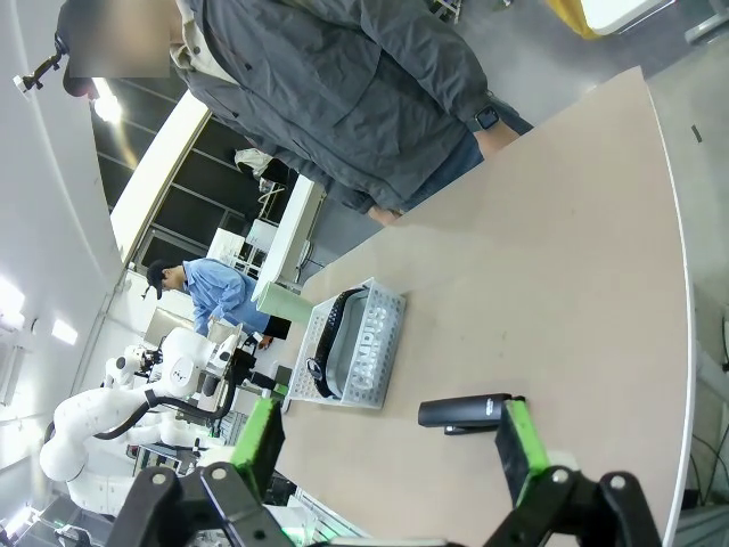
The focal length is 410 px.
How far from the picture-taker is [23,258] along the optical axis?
7.169ft

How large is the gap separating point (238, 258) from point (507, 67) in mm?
3737

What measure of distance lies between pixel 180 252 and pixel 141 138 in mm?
1724

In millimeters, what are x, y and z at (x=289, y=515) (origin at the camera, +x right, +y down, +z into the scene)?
(-202, 639, 979)

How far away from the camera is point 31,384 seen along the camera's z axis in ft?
9.405

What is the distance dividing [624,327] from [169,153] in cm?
602.1

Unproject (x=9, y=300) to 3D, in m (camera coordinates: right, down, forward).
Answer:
(-2.445, 0.138, 2.078)

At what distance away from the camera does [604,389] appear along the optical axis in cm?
30.9

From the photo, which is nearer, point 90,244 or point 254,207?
point 90,244

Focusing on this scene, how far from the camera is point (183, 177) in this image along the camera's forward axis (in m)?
5.372

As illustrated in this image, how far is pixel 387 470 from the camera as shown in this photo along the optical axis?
1.805ft

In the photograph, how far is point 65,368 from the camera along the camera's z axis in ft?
12.562

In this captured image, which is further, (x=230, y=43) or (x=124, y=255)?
(x=124, y=255)

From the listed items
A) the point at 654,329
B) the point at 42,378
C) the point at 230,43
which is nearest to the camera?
the point at 654,329

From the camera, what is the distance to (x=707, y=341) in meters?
0.811

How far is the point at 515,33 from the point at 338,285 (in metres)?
2.448

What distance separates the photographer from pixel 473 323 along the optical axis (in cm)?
51.7

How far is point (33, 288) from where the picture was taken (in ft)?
8.256

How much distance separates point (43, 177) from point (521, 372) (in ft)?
9.719

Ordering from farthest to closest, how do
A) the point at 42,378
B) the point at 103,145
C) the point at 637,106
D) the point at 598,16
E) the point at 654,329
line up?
the point at 103,145 > the point at 42,378 > the point at 598,16 > the point at 637,106 > the point at 654,329

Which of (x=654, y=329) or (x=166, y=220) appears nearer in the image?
(x=654, y=329)

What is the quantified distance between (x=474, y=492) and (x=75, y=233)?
154.13 inches

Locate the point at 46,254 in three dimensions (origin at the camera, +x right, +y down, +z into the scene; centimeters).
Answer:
(-253.1, -20.3, 257.8)
